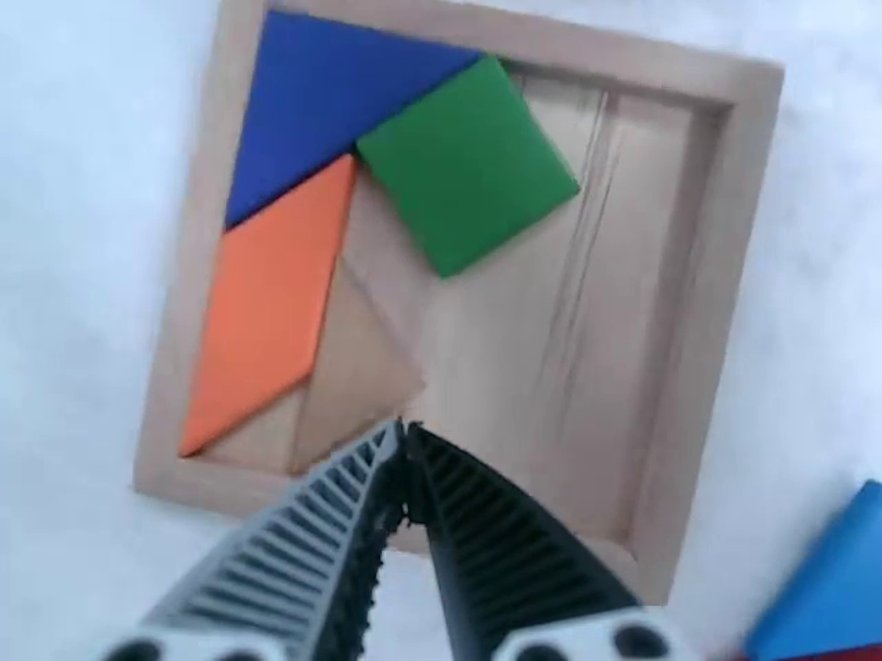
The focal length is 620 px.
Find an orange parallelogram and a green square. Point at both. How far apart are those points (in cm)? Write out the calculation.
Orange parallelogram: pixel (269, 298), depth: about 15.4 cm
Green square: pixel (466, 163), depth: about 15.0 cm
Gap across the image: about 5.8 cm
Depth gap = 15.4 - 15.0 = 0.4 cm
Straight-line distance = sqrt(gap across the image^2 + depth gap^2) = sqrt(5.8^2 + 0.4^2) = 5.8 cm
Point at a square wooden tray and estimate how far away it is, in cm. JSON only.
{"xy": [751, 207], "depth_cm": 14.7}
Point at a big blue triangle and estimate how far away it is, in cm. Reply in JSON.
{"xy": [332, 103], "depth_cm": 15.3}
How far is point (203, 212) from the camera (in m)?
0.156
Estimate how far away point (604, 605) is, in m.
0.082
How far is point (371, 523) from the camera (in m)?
0.102
